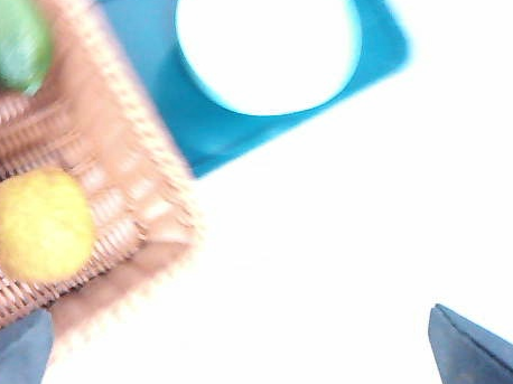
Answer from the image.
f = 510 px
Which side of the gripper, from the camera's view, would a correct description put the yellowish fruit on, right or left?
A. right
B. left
B
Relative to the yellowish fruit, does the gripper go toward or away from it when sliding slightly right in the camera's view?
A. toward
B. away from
B
